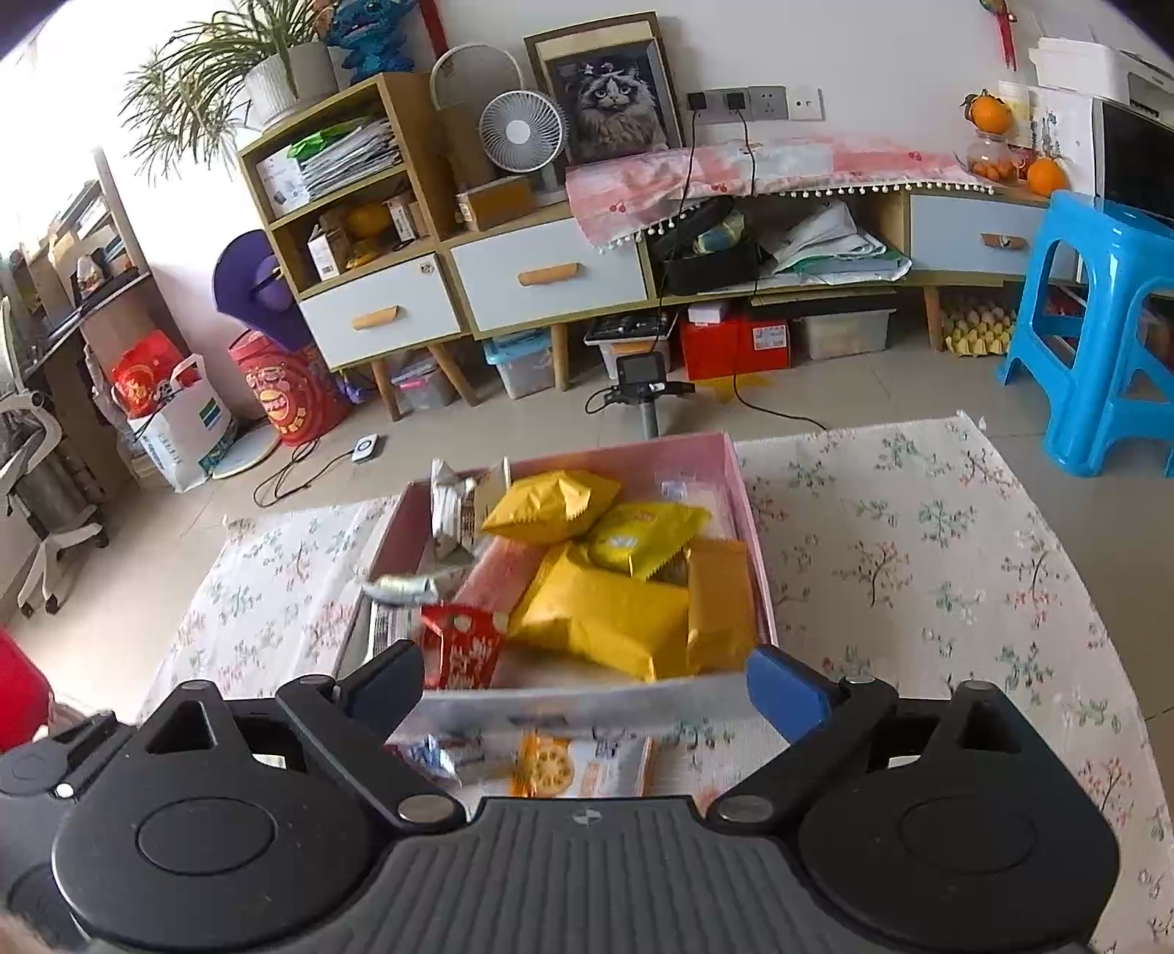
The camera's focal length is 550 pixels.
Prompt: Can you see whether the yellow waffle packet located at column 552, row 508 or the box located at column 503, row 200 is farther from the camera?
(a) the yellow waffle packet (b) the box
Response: b

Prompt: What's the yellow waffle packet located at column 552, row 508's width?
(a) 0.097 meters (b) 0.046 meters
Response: b

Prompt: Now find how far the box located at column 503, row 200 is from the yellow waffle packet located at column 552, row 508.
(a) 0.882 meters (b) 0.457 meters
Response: a

